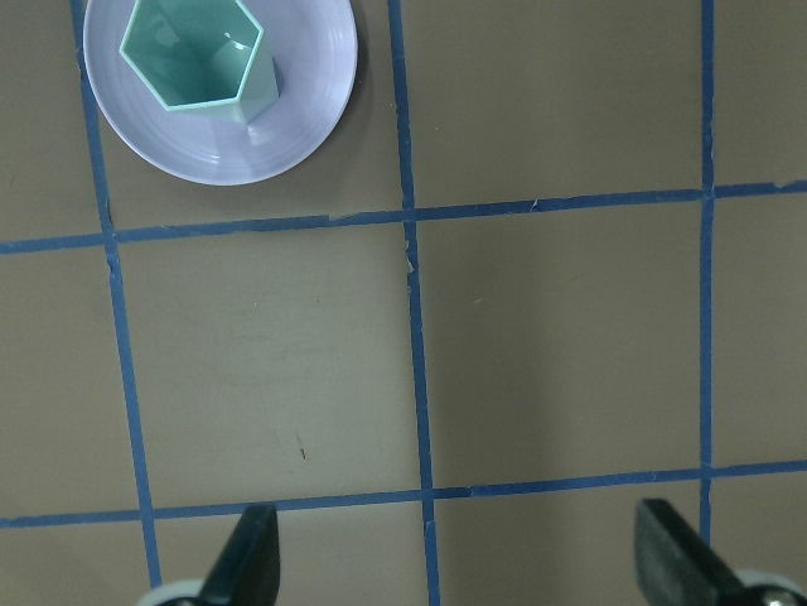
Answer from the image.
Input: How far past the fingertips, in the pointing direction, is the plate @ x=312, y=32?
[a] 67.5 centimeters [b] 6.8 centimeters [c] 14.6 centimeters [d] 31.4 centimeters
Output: [d] 31.4 centimeters
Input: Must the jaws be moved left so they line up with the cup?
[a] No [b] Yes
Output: [b] Yes
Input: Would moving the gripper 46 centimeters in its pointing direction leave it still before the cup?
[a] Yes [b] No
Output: [b] No
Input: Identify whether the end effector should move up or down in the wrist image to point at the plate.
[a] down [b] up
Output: [b] up
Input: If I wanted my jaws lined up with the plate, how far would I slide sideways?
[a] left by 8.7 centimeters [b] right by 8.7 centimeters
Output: [a] left by 8.7 centimeters
